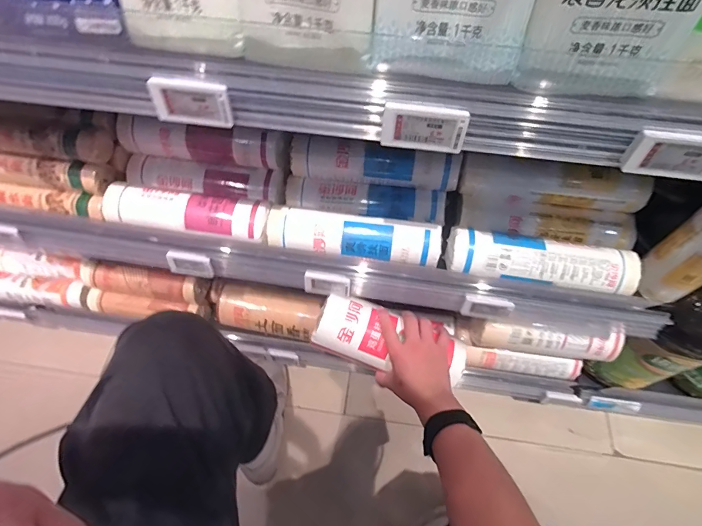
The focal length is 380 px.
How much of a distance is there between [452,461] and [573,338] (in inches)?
14.55

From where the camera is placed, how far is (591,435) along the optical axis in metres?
0.843

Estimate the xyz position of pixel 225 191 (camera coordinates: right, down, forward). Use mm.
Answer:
(-191, -109, 578)

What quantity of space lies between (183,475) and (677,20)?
0.571 meters

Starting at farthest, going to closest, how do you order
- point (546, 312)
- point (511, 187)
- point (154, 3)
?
point (546, 312), point (511, 187), point (154, 3)

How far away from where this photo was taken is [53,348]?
3.758 feet

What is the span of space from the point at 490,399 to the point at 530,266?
52.4 cm

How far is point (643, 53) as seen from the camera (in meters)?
0.270

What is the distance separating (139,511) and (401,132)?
43.9cm

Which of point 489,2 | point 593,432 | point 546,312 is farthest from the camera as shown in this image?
point 593,432

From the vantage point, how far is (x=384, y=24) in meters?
0.288

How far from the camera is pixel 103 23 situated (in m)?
0.322

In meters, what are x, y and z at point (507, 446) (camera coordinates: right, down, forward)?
(0.355, 0.415, 0.860)

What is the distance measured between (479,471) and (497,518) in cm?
5.2

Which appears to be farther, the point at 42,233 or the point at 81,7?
the point at 42,233

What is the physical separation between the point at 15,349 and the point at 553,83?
1.451 m

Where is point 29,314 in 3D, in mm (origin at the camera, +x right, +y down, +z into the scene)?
(-732, 118, 866)

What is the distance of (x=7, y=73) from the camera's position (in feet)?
1.205

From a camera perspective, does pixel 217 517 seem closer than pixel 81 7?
No

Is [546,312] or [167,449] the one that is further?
[546,312]

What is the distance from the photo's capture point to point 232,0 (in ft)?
0.954

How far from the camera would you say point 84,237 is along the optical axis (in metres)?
0.636

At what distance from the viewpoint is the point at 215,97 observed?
325mm
